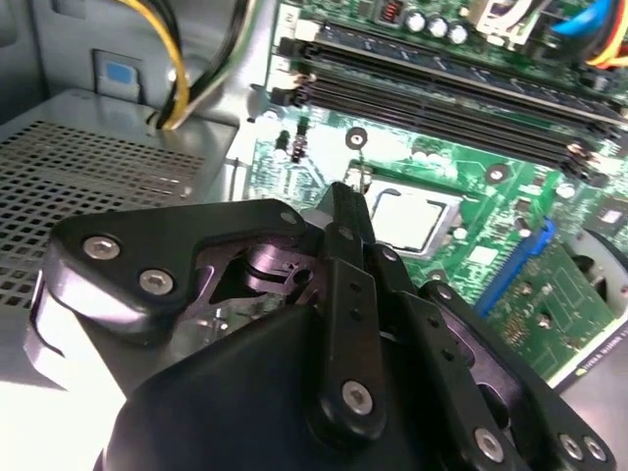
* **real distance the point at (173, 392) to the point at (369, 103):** 15.4 centimetres.
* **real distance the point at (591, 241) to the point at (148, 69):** 23.0 centimetres.
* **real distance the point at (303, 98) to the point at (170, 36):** 6.0 centimetres.
